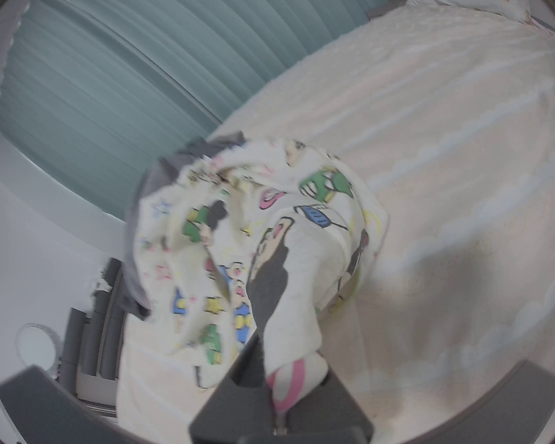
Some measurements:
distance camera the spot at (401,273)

4.1 in

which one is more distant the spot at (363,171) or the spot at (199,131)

the spot at (199,131)

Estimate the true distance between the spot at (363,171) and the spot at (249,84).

47.5 in

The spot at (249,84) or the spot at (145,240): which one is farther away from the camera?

the spot at (249,84)

